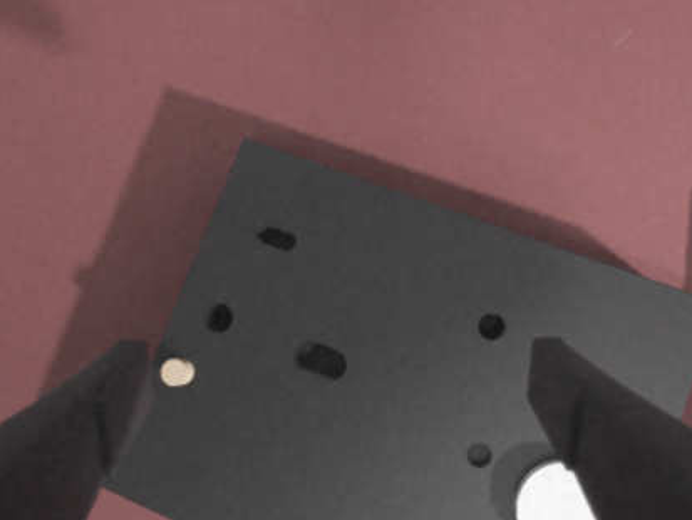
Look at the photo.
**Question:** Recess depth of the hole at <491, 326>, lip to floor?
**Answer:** ~1.3 centimeters

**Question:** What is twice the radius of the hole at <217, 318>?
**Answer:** ~1.3 centimeters

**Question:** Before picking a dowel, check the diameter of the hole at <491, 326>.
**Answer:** ~1.1 centimeters

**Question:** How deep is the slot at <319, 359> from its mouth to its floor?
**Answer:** ~1.1 centimeters

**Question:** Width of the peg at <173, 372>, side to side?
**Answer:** ~1.0 centimeters

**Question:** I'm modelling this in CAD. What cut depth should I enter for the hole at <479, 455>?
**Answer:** ~0.5 centimeters

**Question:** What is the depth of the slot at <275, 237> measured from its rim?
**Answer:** ~1.1 centimeters

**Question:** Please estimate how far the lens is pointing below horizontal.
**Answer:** ~79 degrees

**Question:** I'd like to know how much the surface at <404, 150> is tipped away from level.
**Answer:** ~0 degrees

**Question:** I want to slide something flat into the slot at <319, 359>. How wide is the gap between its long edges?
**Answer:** ~1.2 centimeters

